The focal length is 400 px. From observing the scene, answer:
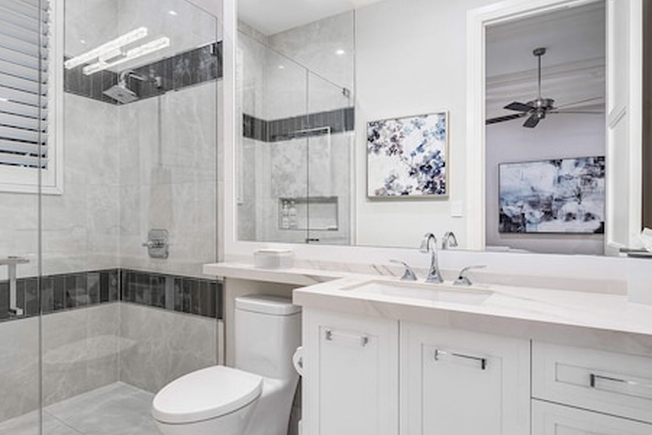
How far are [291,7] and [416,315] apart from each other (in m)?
1.76

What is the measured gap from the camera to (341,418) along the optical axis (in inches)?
52.0

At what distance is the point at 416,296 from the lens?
5.11ft

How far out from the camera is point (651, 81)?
1.45 metres

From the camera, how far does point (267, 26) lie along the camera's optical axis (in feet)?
7.20

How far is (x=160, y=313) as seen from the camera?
219 centimetres

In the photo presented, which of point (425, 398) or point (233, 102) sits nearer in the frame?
point (425, 398)

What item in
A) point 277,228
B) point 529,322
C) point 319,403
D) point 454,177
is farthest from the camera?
point 277,228

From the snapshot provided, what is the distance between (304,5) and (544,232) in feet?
5.18

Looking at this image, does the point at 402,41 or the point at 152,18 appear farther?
the point at 152,18

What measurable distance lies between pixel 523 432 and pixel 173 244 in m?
1.84

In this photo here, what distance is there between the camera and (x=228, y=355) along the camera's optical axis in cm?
218

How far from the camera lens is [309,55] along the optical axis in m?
2.08

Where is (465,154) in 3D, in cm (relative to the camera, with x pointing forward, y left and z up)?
(169, -56, 25)

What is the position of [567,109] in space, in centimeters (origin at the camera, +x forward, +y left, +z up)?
(152, -86, 39)

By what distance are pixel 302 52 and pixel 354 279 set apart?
1.22m

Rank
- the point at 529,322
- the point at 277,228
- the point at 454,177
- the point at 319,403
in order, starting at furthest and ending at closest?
1. the point at 277,228
2. the point at 454,177
3. the point at 319,403
4. the point at 529,322

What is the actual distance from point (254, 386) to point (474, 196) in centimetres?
119

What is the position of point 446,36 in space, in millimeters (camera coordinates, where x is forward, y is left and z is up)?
(1738, -498, 751)

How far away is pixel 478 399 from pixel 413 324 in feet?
0.83

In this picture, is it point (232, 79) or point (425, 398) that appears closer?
point (425, 398)

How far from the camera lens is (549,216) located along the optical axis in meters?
1.53

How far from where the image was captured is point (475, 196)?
1661 millimetres
